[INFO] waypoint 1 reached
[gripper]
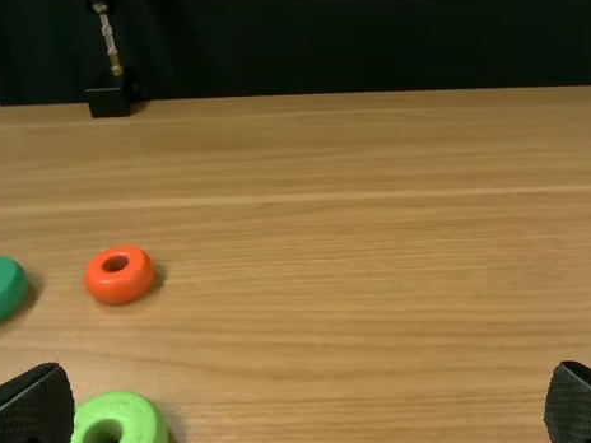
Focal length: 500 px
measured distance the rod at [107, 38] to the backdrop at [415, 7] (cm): 38.0
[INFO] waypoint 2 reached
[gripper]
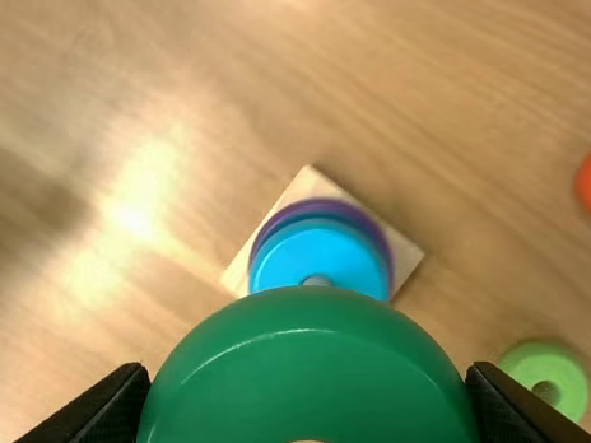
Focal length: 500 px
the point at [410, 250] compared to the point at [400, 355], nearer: point at [400, 355]
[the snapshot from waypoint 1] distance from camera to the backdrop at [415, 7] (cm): 62.1
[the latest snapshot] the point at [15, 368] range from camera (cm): 31.6
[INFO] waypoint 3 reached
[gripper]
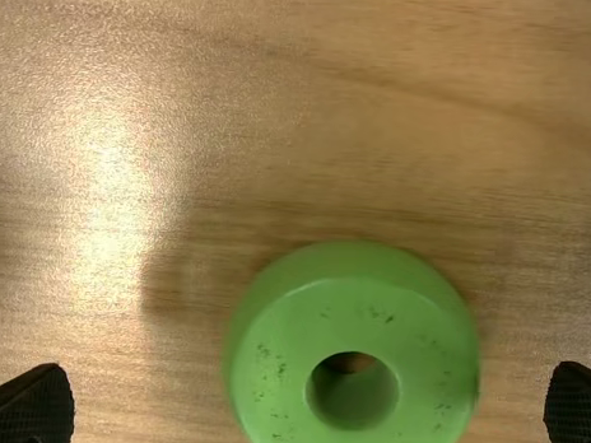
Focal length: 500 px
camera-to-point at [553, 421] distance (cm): 9.2
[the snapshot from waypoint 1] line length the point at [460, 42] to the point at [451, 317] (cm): 46.8
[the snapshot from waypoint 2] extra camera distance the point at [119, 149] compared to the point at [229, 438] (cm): 22.5
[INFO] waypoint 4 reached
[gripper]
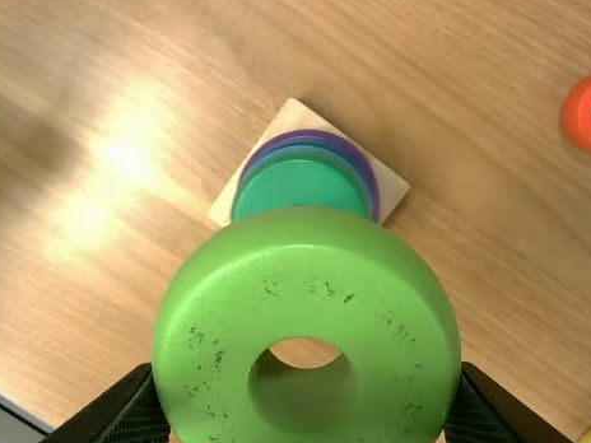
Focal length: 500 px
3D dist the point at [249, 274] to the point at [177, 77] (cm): 24.3
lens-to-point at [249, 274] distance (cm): 7.7
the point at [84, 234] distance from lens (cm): 31.2
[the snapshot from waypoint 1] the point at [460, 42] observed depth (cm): 64.1
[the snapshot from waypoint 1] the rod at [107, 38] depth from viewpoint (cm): 56.9
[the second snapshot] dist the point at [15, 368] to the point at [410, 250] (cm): 25.7
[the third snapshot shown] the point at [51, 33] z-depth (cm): 9.9
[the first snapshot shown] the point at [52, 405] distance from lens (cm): 9.1
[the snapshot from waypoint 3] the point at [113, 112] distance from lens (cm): 10.3
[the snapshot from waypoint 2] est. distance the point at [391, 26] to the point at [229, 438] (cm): 26.3
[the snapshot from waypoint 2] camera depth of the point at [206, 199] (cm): 29.9
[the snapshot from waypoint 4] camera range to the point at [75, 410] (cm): 33.3
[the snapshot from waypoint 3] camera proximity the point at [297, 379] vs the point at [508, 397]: point at [297, 379]
